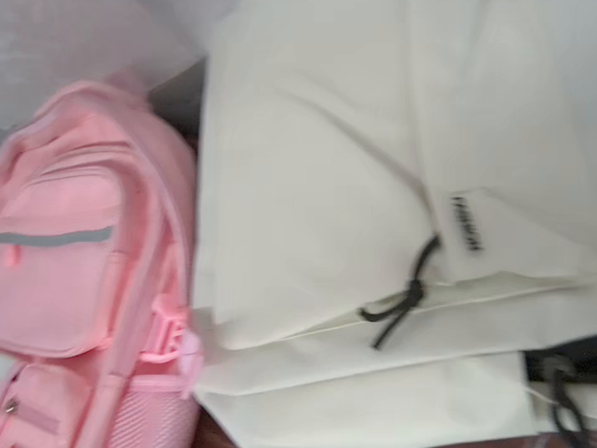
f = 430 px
Looking at this photo, what's the depth of the cream bag seen at x=403, y=130? Measure in centimeters. 25.6 centimeters
Looking at this photo, what's the depth of point x=463, y=68? Measure in centimeters. 24.6 centimeters
Looking at this photo, what's the depth of point x=431, y=341? Measure in centimeters. 19.5 centimeters
Looking at this photo, what's the depth of point x=67, y=373? Measure in centimeters. 32.9 centimeters
Looking at this photo, what's the depth of point x=585, y=446? Measure in centimeters. 14.9 centimeters
Looking at this photo, what's the depth of point x=490, y=317? Measure in centimeters. 18.9 centimeters
